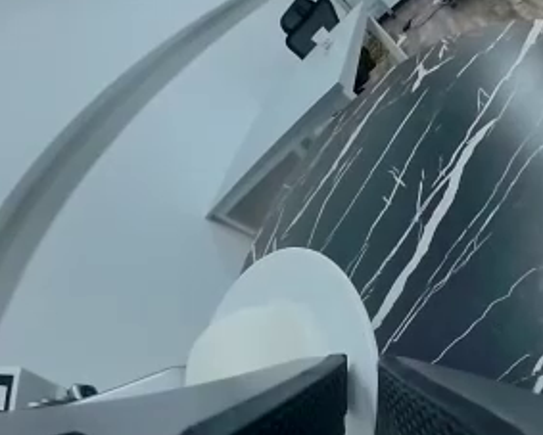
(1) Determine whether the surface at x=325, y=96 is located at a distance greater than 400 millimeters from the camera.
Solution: Yes
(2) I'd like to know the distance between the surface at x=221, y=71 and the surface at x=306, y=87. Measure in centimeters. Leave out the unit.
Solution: 113.5
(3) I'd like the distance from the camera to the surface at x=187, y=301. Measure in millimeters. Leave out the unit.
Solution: 1297
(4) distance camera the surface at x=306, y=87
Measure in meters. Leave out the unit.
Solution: 1.046
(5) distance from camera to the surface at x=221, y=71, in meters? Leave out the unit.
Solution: 1.938
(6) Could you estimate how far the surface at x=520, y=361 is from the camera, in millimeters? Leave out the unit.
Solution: 136
